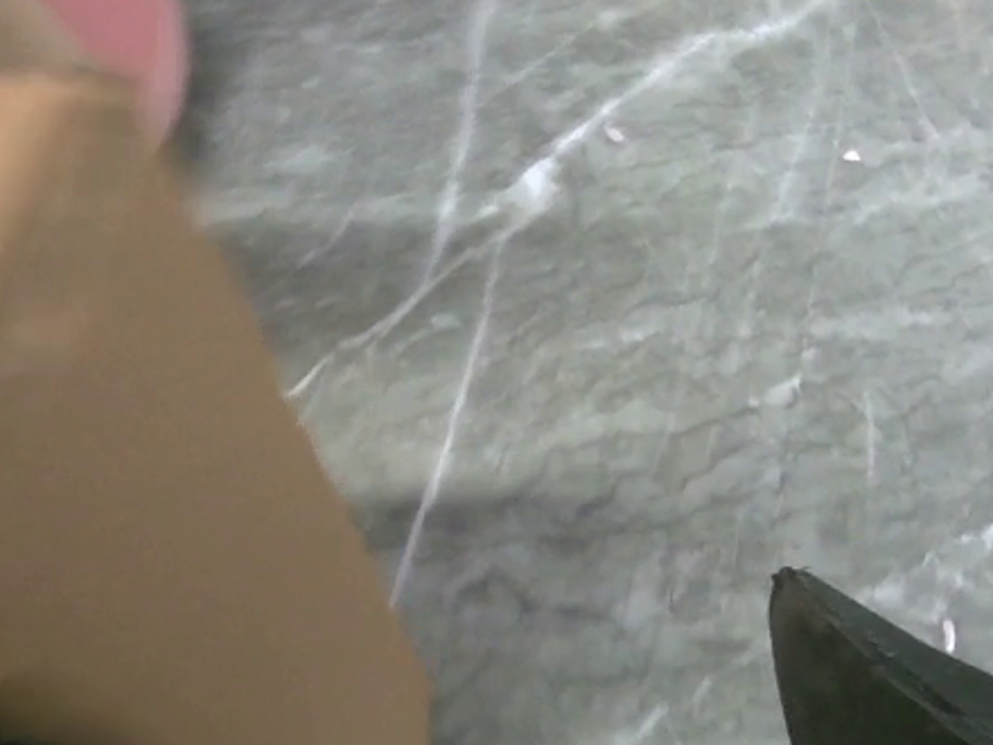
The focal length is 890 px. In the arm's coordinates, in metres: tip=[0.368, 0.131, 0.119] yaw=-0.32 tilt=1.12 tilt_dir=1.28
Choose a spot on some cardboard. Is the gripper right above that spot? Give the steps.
Cardboard: at (10, 576)
Spot straight below the gripper: (566, 637)
Error right in the image ≈ -0.040 m
Error up in the image ≈ -0.008 m, ignoring height (the point only appears above the landing spot because of the viewpoint)
Image right, in the arm's axes = (cos(yaw), sin(yaw)) = (cos(-0.32), sin(-0.32)) = (0.949, -0.315)
Image up, in the arm's axes = (-sin(yaw), cos(yaw)) = (0.315, 0.949)
Move = error right × image right + error up × image up = -0.040 × (0.949, -0.315) + (-0.008) × (0.315, 0.949) = (-0.040, 0.005) m
Target = tip + move = (0.368, 0.131) + (-0.040, 0.005) = (0.328, 0.136) m
Length of the move = √((-0.040)² + 0.005²) = 0.040 m
Lined up (within 0.02 m)? 0.040 ≥ 0.02, so no
